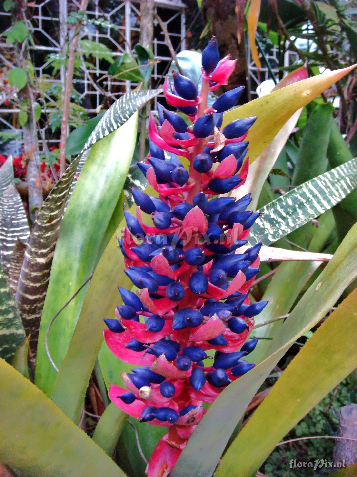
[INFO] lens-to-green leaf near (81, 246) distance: 42cm
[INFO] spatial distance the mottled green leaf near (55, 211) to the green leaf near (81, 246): 4cm
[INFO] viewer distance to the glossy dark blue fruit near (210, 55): 29cm
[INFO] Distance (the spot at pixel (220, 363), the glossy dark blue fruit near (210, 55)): 19cm
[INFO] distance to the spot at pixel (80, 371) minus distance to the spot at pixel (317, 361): 6cm
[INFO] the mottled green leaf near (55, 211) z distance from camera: 41cm
